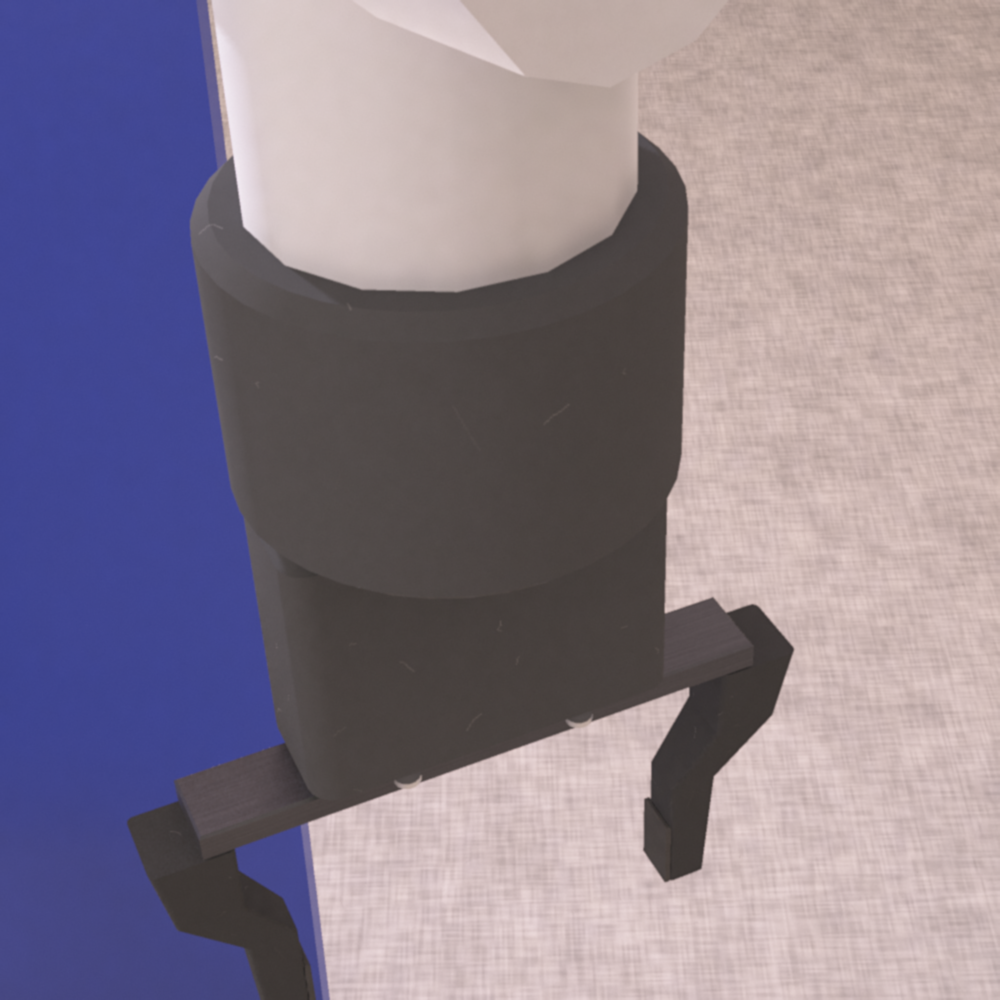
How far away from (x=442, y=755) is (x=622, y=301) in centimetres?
10.5

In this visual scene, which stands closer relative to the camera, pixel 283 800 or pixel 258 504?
pixel 258 504

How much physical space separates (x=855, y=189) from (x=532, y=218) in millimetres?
2745

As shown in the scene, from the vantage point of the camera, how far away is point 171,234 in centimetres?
60.1

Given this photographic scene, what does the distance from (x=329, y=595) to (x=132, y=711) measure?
45.8cm

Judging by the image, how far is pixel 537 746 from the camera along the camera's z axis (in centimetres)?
199.9

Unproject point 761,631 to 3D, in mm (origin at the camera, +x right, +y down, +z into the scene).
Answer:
(51, 26, 369)

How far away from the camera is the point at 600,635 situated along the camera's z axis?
0.330m

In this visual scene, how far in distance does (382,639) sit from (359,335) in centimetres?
7.2

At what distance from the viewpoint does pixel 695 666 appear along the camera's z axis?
0.354m

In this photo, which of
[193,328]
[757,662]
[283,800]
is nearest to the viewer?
[283,800]

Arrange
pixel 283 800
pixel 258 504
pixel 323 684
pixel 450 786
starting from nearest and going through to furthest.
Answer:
1. pixel 258 504
2. pixel 323 684
3. pixel 283 800
4. pixel 450 786

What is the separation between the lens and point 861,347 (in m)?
2.571

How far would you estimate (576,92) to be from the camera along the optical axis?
0.810ft

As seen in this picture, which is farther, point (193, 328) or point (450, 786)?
point (450, 786)

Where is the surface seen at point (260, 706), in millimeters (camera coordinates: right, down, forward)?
(-94, 81, 735)

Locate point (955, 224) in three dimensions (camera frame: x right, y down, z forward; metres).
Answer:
(0.684, -0.414, 2.819)

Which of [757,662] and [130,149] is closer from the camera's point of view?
[757,662]

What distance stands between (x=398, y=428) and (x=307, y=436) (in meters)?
0.015

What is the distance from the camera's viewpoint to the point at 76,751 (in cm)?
75.0

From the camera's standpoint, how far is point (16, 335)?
625mm

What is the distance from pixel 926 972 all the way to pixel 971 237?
1.355 metres

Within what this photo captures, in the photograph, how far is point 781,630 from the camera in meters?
2.133
